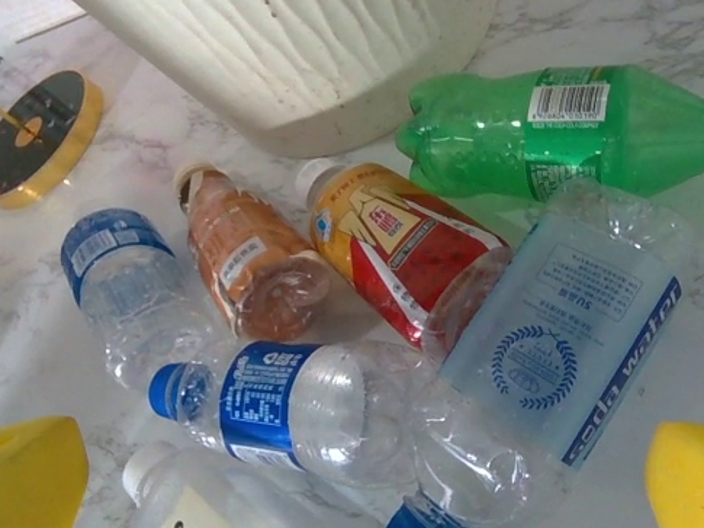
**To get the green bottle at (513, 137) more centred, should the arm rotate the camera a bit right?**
yes

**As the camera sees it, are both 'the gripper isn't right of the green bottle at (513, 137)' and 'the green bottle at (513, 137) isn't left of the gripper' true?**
yes

